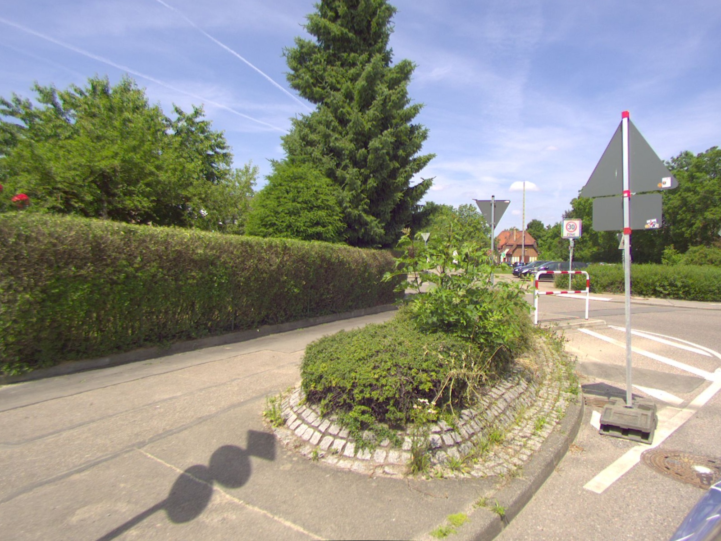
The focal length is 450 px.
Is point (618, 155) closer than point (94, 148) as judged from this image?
Yes

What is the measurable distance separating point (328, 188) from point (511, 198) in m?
4.51

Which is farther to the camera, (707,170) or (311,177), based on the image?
(707,170)

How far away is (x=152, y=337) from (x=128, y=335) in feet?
1.75

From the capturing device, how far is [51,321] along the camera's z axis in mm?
4990

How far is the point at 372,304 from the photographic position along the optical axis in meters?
11.2

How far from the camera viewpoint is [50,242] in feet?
16.0

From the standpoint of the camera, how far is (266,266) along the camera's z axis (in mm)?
7831

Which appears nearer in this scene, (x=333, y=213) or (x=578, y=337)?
(x=578, y=337)

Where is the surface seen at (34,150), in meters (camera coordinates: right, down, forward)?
(-9.30, -3.30, 12.83)

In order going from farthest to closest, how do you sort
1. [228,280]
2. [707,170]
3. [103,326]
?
[707,170]
[228,280]
[103,326]

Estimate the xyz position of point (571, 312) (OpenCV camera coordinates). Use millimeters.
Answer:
(6588, 1261, 13895)

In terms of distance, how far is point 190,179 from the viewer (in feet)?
55.6

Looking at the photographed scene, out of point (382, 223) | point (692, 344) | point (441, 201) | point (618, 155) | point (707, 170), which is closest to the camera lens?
point (618, 155)

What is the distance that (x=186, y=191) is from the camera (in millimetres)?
17153

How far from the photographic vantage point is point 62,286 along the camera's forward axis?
4922 mm

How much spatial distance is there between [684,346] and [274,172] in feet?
30.4

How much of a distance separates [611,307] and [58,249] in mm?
16415

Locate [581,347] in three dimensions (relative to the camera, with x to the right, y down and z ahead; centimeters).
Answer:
(417, 139, 840)

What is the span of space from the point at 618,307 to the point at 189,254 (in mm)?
14969

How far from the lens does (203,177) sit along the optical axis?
55.0ft

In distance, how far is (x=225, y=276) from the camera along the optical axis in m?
6.92

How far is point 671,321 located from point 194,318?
495 inches
